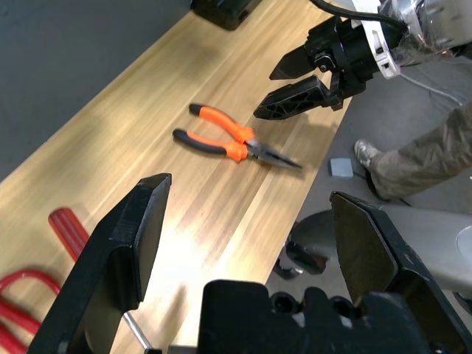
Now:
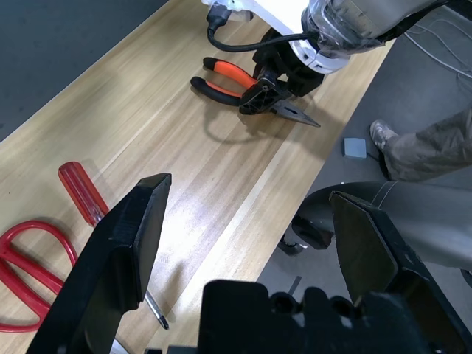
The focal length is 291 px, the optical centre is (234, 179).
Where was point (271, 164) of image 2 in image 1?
[258, 195]
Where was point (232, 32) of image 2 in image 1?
[213, 70]
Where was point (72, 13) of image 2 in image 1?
[59, 68]
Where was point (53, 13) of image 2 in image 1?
[41, 70]
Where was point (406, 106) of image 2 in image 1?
[386, 124]
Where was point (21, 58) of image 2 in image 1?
[11, 113]
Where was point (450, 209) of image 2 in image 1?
[433, 226]
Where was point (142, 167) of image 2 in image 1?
hidden
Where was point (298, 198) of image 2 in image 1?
[286, 226]
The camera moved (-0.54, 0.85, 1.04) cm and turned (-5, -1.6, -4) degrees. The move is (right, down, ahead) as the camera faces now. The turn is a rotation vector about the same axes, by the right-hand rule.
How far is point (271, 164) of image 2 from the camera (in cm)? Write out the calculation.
Same point in image 1: (258, 195)
Lens distortion: small
Corrected for the turn = (258, 195) rotated by (5, 1.6, 4) degrees = (266, 172)
Shift in y = 172 − 164 = 8 px, too small to triangulate
Depth by eye ≈ 32.0 cm
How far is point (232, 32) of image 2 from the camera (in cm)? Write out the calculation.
Same point in image 1: (213, 70)
Lens distortion: small
Corrected for the turn = (213, 70) rotated by (5, 1.6, 4) degrees = (229, 39)
Shift in y = 39 − 32 = 7 px, too small to triangulate
Depth by eye ≈ 38.5 cm
